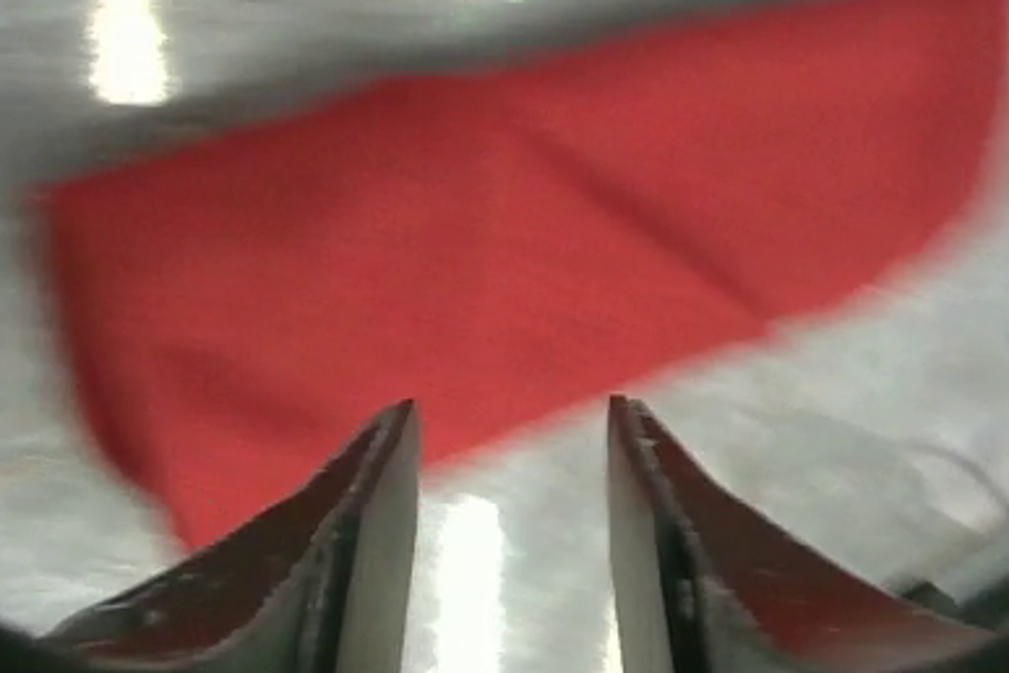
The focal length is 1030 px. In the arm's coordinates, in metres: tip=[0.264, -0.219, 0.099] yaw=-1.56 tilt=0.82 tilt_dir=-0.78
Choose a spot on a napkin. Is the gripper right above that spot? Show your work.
Napkin: pixel (533, 230)
Going straight down, the gripper lands at: (326, 316)
Error right in the picture ≈ 0.047 m
Error up in the picture ≈ 0.009 m
Picture right, in the arm's axes = (cos(yaw), sin(yaw)) = (cos(-1.56), sin(-1.56)) = (0.011, -1.000)
Picture up, in the arm's axes = (-sin(yaw), cos(yaw)) = (1.000, 0.011)
Move = error right × picture right + error up × picture up = 0.047 × (0.011, -1.000) + 0.009 × (1.000, 0.011) = (0.010, -0.047) m
New position = tip + move = (0.264, -0.219) + (0.010, -0.047) = (0.274, -0.266) m
Length of the move = √(0.010² + (-0.047)²) = 0.048 m
Lined up (within 0.02 m)? 0.048 ≥ 0.02, so no
